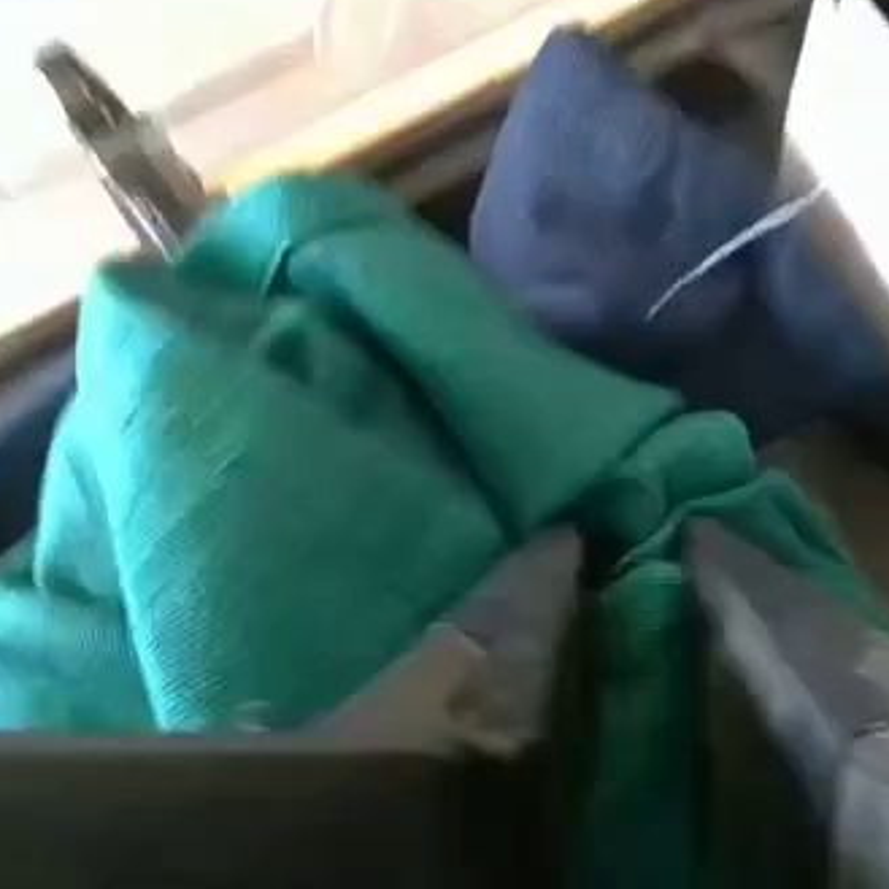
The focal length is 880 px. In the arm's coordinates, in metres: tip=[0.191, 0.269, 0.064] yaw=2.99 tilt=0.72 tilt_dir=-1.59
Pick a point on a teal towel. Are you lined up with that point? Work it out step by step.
Teal towel: at (309, 485)
Where the gripper would land, going straight down: (638, 562)
Offset right in the image ≈ -0.036 m
Offset up in the image ≈ 0.007 m
Image right, in the arm's axes = (cos(yaw), sin(yaw)) = (cos(2.99), sin(2.99)) = (-0.989, 0.151)
Image up, in the arm's axes = (-sin(yaw), cos(yaw)) = (-0.151, -0.989)
Move = offset right × image right + offset up × image up = -0.036 × (-0.989, 0.151) + 0.007 × (-0.151, -0.989) = (0.035, -0.012) m
Goal = tip + move = (0.191, 0.269) + (0.035, -0.012) = (0.226, 0.257) m
Length of the move = √(0.035² + (-0.012)²) = 0.037 m
Lined up (within 0.02 m)? 0.037 ≥ 0.02, so no
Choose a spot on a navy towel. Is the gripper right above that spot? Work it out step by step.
Navy towel: at (636, 187)
Where the gripper would land, going straight down: (638, 562)
Offset right in the image ≈ 0.001 m
Offset up in the image ≈ 0.060 m
Image right, in the arm's axes = (cos(yaw), sin(yaw)) = (cos(2.99), sin(2.99)) = (-0.989, 0.151)
Image up, in the arm's axes = (-sin(yaw), cos(yaw)) = (-0.151, -0.989)
Move = offset right × image right + offset up × image up = 0.001 × (-0.989, 0.151) + 0.060 × (-0.151, -0.989) = (-0.010, -0.059) m
Goal = tip + move = (0.191, 0.269) + (-0.010, -0.059) = (0.181, 0.210) m
Length of the move = √((-0.010)² + (-0.059)²) = 0.060 m
Lined up (within 0.02 m)? 0.060 ≥ 0.02, so no
